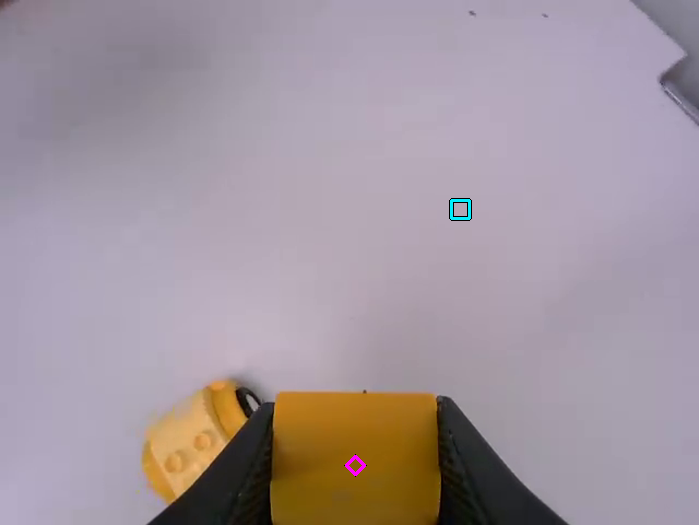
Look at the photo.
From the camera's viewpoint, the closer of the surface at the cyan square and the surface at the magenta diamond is the surface at the magenta diamond.
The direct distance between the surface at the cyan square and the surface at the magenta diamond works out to 200 mm.
